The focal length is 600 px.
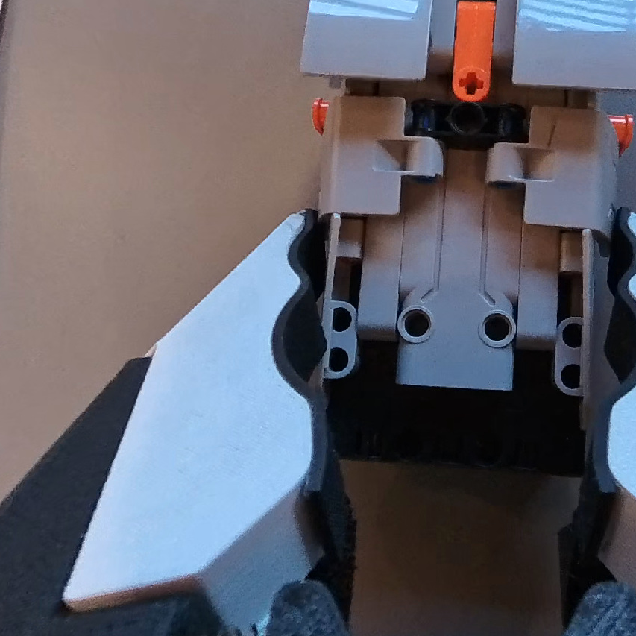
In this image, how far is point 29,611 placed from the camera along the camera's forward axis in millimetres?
72

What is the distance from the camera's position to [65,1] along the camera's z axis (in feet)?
0.66

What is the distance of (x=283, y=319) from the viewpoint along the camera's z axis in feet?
0.34

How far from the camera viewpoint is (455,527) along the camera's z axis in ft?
0.49

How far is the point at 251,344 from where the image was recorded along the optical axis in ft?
0.33
